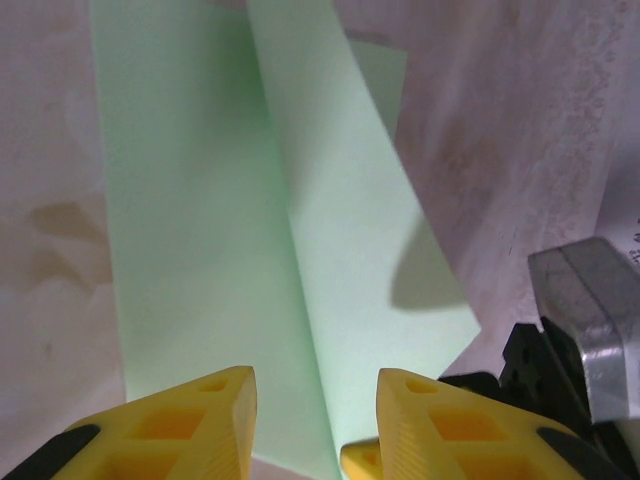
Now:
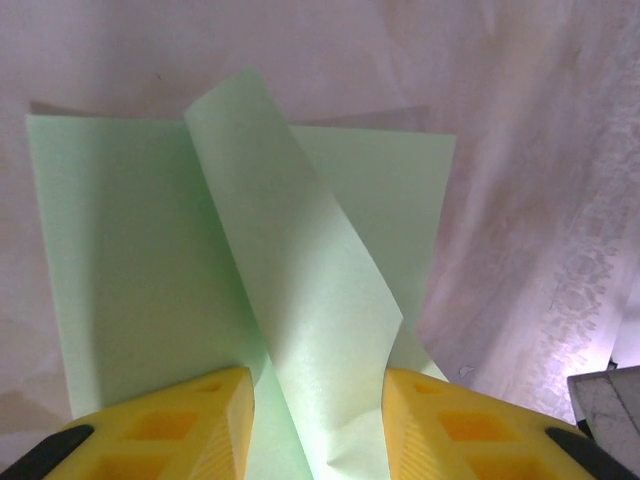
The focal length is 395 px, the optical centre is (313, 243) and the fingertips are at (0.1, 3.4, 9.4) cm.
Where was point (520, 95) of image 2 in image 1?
[467, 44]
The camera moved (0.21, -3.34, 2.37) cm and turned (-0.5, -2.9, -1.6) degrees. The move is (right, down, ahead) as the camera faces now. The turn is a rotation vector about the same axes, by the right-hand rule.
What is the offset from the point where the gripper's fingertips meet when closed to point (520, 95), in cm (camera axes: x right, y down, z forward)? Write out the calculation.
Same point in image 1: (467, 44)
Lens distortion: small
Without the rotation = (467, 44) rotated by (0.5, 2.9, 1.6) degrees = (497, 40)
Shift in y = 40 - 95 = -55 px
Pixels from centre = 40 - 243 = -203 px
Depth = (focal length * move down - pixels from centre * move ahead) / shift = (395 * (-3.34) - (-203) * 2.37) / (-55) = (-1319.3 - (-481.11)) / (-55) = -838.19 / (-55) = 15.2 cm
Right of the camera = (x - centre x) * depth / focal length = (520 - 313) * 15.2 / 395 = 8.0 cm
Down from the camera = (y - centre y) * depth / focal length = (95 - 243) * 15.2 / 395 = -5.7 cm
From the fingertips = (right, down, depth) - fingertips = (8.0, -5.7, 15.2) - (0.1, 3.4, 9.4) = (7.9, -9.1, 5.8) cm
Between the fingers? no
